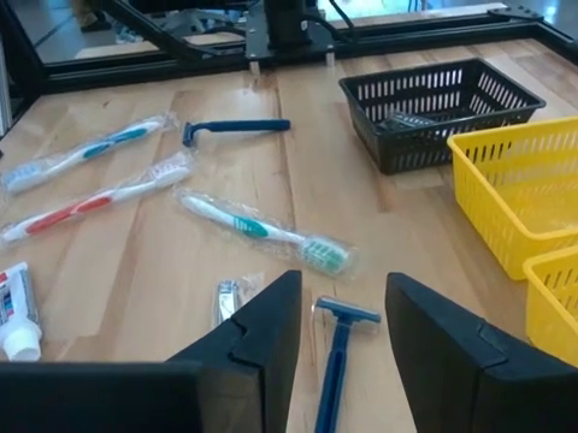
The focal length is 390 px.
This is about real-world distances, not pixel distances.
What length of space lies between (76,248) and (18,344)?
9.9 cm

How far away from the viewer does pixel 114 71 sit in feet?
1.835

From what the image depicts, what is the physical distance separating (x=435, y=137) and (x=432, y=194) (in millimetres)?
48

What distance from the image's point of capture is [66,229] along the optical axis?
34.6cm

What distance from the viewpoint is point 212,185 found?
0.369 m

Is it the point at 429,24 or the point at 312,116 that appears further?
the point at 429,24

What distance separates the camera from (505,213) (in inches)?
8.89

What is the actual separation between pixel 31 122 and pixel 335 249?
0.441m

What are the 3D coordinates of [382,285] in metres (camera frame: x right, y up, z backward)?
(0.064, -0.048, -0.265)

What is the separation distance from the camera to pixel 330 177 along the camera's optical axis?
0.360 m

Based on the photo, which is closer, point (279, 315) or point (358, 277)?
point (279, 315)

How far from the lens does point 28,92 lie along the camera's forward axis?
1.828 feet

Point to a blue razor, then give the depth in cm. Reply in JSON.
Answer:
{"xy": [336, 349], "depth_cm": 23.2}

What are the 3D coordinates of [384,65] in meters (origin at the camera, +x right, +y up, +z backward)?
(0.132, 0.208, -0.532)

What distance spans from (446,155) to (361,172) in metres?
0.077

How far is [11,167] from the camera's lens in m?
0.430

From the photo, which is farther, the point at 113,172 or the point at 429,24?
the point at 429,24

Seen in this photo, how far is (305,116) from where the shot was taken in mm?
449
